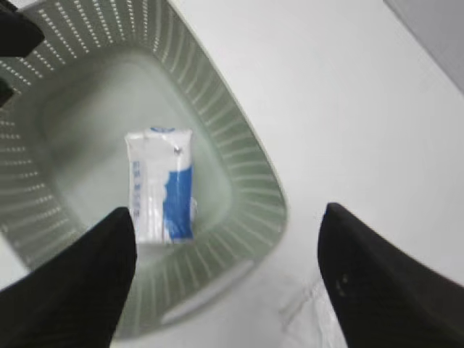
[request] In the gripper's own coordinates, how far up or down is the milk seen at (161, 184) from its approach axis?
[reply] Go 3.1cm down.
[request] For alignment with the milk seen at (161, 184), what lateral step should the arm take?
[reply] Should be 4.1cm to the left.
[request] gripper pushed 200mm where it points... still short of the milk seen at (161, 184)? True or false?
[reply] False
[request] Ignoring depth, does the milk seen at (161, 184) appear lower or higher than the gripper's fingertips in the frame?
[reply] In the frame, the milk seen at (161, 184) appears higher than the gripper's fingertips.
